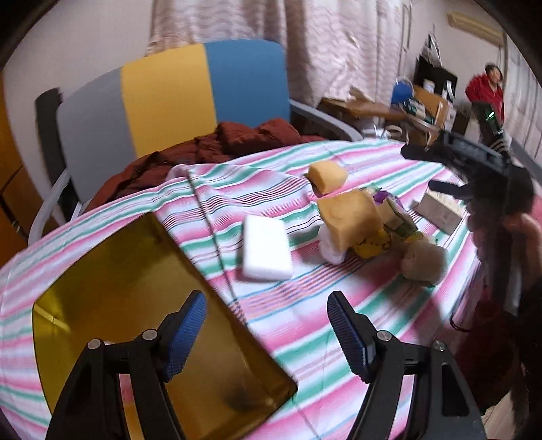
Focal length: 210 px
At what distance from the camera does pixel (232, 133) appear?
0.640 meters
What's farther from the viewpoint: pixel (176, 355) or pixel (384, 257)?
Pixel (384, 257)
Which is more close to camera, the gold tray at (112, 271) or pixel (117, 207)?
The gold tray at (112, 271)
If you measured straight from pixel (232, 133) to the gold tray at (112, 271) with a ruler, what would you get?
0.574 meters
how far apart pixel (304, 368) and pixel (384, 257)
0.192 meters
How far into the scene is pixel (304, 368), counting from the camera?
0.173 meters
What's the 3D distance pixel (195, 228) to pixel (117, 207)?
0.211 meters
